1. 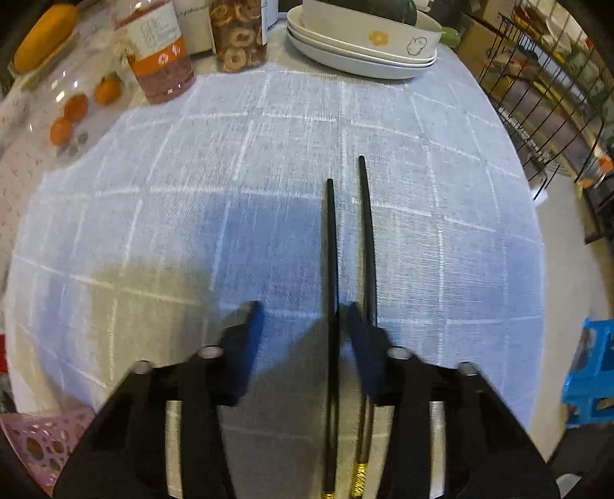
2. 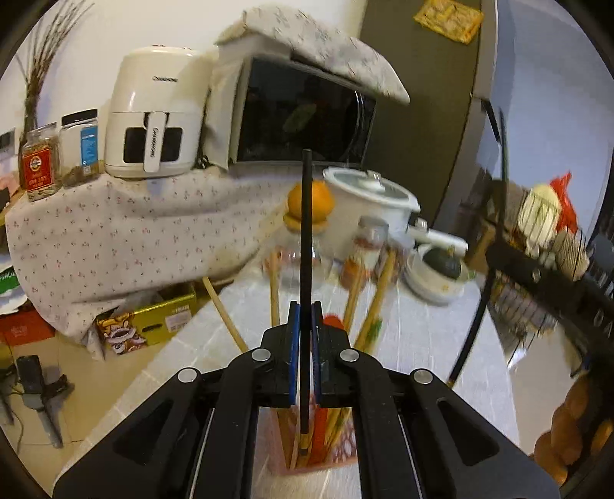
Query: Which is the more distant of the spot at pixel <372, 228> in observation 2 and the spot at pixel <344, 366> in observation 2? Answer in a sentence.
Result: Depth comparison of the spot at pixel <372, 228> in observation 2 and the spot at pixel <344, 366> in observation 2: the farther is the spot at pixel <372, 228> in observation 2.
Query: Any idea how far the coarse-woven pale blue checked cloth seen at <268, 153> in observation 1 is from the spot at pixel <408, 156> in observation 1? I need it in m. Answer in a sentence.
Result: Taking depth into account, the coarse-woven pale blue checked cloth seen at <268, 153> in observation 1 and the spot at pixel <408, 156> in observation 1 are 0.103 m apart.
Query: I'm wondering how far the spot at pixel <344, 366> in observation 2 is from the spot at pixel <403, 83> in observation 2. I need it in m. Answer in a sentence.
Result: Between the spot at pixel <403, 83> in observation 2 and the spot at pixel <344, 366> in observation 2, the distance is 0.966 m.
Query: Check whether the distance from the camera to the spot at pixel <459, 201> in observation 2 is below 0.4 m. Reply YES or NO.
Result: NO
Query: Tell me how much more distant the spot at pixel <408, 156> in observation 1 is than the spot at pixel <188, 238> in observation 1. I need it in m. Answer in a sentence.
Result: From the camera, the spot at pixel <408, 156> in observation 1 is more distant than the spot at pixel <188, 238> in observation 1 by 0.028 m.
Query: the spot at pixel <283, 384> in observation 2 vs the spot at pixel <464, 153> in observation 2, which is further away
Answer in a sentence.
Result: Given the spot at pixel <283, 384> in observation 2 and the spot at pixel <464, 153> in observation 2, the farther one from the lens is the spot at pixel <464, 153> in observation 2.
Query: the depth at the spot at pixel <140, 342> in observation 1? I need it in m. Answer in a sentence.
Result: The range from the camera to the spot at pixel <140, 342> in observation 1 is 0.109 m.
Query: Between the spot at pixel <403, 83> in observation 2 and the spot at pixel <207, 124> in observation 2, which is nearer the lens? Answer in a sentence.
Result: Comparing the spot at pixel <207, 124> in observation 2 with the spot at pixel <403, 83> in observation 2, the nearer to the camera is the spot at pixel <207, 124> in observation 2.
